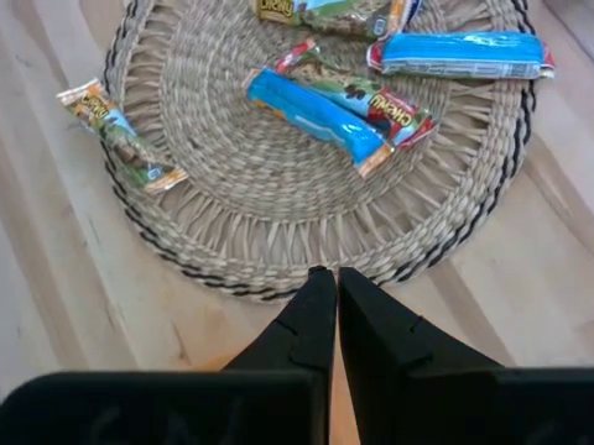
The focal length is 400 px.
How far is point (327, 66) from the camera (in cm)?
30.5
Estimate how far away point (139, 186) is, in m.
0.331
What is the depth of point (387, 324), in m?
0.073
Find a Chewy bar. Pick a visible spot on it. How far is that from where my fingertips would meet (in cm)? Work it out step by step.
Where the fingertips would meet: pixel (343, 287), depth ≈ 10.9 cm
Chewy bar: pixel (506, 55), depth ≈ 28.2 cm
Ahead = object depth - fingertip depth = 28.2 - 10.9 = 17.3 cm
Right of the fingertips ≈ 13.2 cm
Down from the fingertips ≈ -13.4 cm
Total distance = sqrt(ahead^2 + right^2 + down^2) = sqrt(17.3^2 + 13.2^2 + (-13.4)^2) = 25.6 cm
